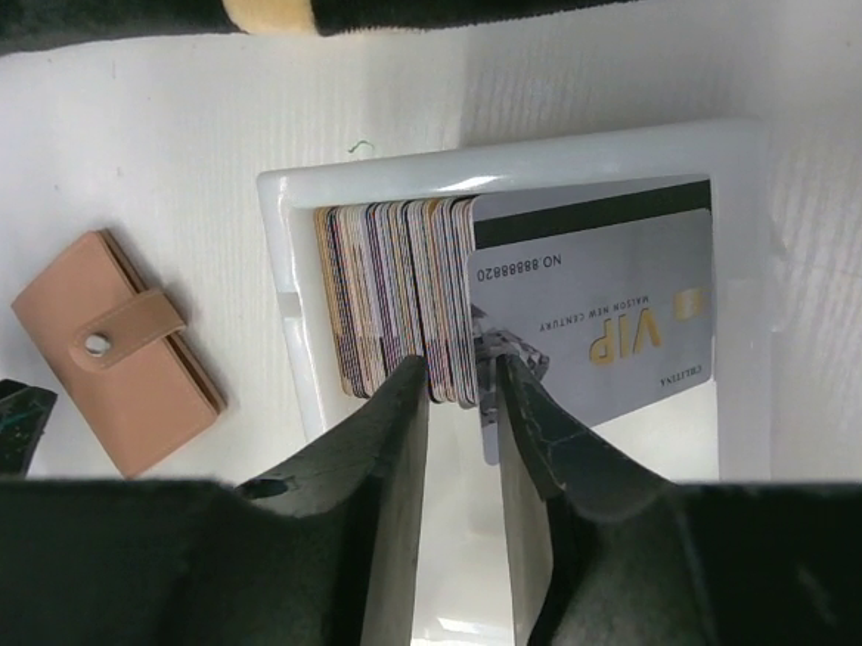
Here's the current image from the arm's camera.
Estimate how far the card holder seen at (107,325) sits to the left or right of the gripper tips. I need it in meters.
0.149 m to the left.
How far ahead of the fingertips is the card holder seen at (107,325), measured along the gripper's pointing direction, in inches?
3.0 in.
